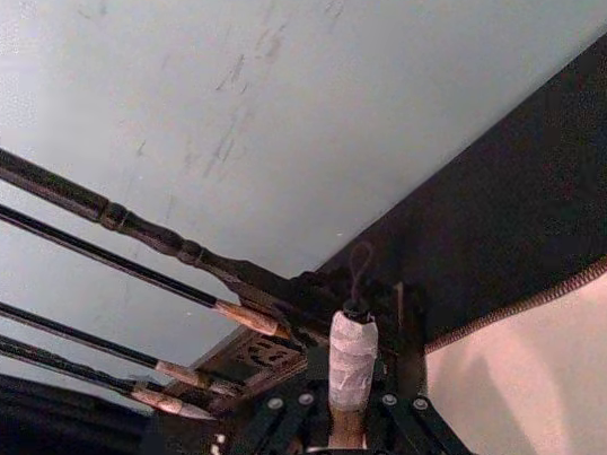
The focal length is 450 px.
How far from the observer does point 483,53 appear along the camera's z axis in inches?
11.55

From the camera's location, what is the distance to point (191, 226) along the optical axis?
487mm

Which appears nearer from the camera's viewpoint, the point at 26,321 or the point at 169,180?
the point at 26,321

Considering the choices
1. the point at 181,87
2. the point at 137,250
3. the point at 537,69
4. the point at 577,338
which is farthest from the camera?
the point at 137,250

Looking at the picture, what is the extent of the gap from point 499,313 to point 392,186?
0.592 ft

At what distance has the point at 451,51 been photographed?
0.295 m

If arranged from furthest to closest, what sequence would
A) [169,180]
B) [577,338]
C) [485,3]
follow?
[169,180], [485,3], [577,338]

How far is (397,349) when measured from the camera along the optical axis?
274 millimetres

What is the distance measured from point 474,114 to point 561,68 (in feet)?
0.211

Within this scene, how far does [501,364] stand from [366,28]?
223 millimetres

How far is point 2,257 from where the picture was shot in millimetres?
592

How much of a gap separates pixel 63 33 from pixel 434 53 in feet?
0.880

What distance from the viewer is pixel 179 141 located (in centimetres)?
39.4

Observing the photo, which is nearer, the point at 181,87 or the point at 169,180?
the point at 181,87

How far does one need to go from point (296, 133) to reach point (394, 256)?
5.21 inches

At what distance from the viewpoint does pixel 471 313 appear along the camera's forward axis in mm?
268

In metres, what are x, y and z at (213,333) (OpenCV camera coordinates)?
(-0.135, 0.160, 0.682)

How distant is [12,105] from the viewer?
1.270ft

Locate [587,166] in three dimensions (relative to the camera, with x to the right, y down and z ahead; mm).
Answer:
(156, -33, 235)

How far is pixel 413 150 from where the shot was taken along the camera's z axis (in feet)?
1.199

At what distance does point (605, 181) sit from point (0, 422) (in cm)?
112.0

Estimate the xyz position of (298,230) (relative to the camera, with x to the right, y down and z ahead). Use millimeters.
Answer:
(-5, 3, 467)

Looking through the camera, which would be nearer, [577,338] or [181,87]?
[577,338]
